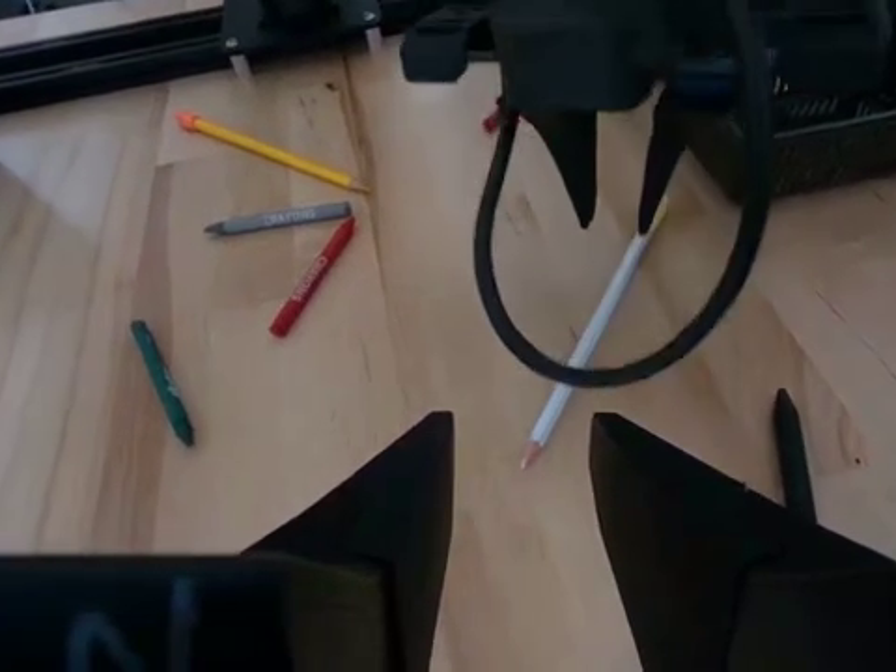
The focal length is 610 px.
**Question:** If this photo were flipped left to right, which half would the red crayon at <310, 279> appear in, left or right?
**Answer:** right

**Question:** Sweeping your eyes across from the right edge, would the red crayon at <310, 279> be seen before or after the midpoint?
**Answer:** after

